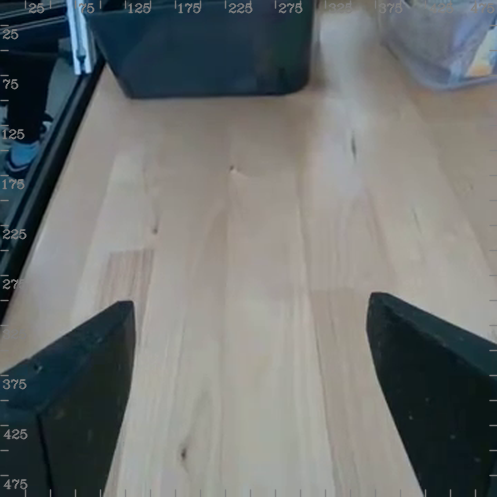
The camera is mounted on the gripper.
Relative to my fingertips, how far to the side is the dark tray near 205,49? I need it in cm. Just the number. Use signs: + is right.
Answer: -0.9
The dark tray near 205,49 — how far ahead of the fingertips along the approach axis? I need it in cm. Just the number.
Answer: 30.3
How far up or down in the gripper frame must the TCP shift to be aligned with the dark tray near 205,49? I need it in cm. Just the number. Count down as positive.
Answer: -7.8
